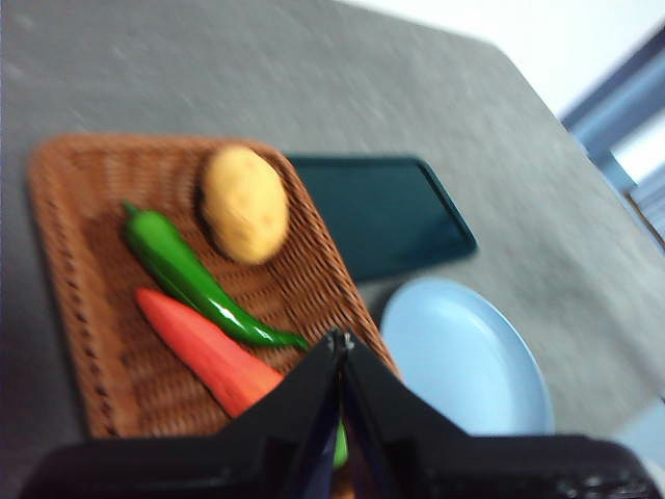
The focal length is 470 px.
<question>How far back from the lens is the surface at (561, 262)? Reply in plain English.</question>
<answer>The camera depth at the surface at (561, 262) is 684 mm.</answer>
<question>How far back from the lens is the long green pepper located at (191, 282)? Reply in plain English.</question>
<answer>The camera depth at the long green pepper located at (191, 282) is 331 mm.</answer>
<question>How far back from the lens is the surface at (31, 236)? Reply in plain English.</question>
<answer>The camera depth at the surface at (31, 236) is 329 mm.</answer>
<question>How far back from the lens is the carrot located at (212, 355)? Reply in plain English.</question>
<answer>The camera depth at the carrot located at (212, 355) is 304 mm.</answer>
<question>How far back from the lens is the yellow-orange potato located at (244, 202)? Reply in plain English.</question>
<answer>The camera depth at the yellow-orange potato located at (244, 202) is 352 mm.</answer>
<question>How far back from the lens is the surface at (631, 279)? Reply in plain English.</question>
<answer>The camera depth at the surface at (631, 279) is 769 mm.</answer>
